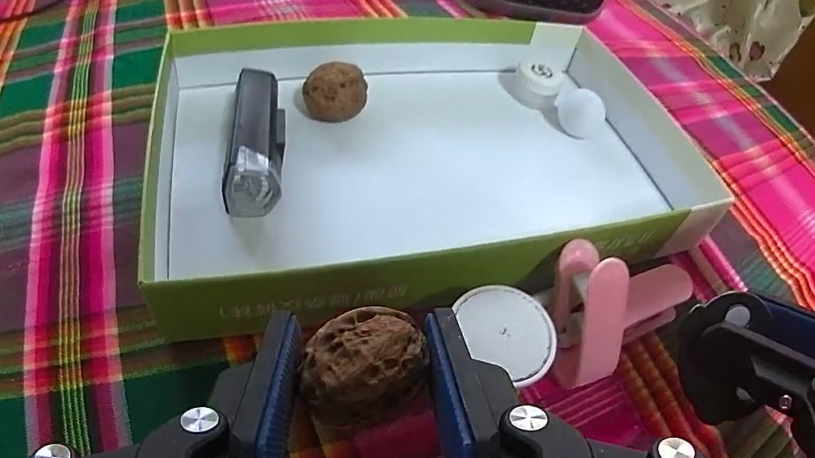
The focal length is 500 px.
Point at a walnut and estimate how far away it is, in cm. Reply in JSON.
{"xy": [362, 365], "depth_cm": 9.9}
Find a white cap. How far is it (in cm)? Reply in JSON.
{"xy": [537, 78], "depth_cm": 25.1}
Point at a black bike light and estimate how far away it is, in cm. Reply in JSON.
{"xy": [254, 143], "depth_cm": 18.1}
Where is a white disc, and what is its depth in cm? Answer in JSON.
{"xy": [503, 333], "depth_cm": 13.5}
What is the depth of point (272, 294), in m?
0.141
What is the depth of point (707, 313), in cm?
13.7
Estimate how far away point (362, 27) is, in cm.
24.2
